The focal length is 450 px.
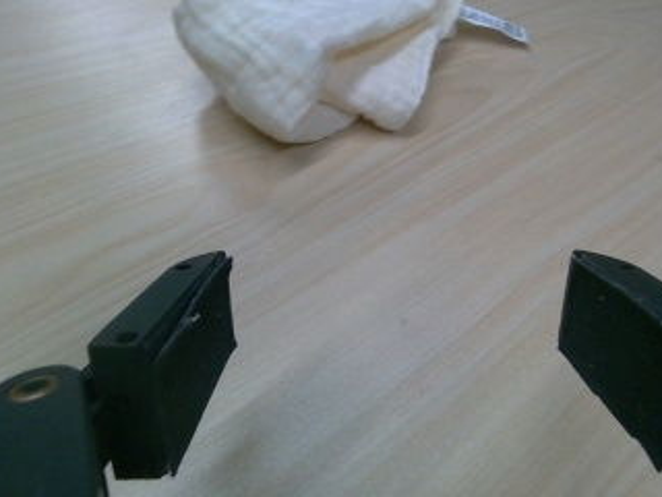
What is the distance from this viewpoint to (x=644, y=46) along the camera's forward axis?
0.298 meters

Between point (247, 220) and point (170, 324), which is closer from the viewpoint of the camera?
point (170, 324)

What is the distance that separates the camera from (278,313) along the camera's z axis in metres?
0.153

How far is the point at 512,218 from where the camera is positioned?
188 millimetres

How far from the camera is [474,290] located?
16.5 centimetres

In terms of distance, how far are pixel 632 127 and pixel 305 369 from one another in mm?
224

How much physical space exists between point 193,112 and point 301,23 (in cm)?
6.4

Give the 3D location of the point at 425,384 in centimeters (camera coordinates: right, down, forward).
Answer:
(3.0, 4.4, 14.3)

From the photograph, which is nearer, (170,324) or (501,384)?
(170,324)

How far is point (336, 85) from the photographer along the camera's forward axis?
0.200 meters

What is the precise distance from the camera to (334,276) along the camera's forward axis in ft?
0.538

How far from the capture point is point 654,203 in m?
0.202

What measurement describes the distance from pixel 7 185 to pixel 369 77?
15.5cm

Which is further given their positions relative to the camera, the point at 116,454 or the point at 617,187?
the point at 617,187

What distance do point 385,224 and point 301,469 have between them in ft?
0.311

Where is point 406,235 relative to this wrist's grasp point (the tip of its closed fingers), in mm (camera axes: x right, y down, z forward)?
(15, -13, 65)

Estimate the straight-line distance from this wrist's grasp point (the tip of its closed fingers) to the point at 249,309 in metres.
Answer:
0.060

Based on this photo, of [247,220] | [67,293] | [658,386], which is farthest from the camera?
[247,220]

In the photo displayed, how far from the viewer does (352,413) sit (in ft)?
0.447

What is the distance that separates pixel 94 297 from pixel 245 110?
0.096 meters

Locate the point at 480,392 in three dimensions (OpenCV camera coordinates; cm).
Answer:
(4.9, 4.7, 14.3)

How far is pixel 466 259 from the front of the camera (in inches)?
6.84

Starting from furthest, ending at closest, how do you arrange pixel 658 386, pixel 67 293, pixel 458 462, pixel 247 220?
pixel 247 220
pixel 67 293
pixel 458 462
pixel 658 386

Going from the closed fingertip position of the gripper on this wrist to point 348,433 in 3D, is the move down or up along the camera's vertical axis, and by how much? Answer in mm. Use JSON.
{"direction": "down", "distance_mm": 47}

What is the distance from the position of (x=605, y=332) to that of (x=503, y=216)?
0.115 metres

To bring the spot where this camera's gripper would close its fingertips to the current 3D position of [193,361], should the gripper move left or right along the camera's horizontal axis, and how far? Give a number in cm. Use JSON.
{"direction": "left", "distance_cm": 3.8}

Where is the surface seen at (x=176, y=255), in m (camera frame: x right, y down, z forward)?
(-0.055, 0.003, 0.164)
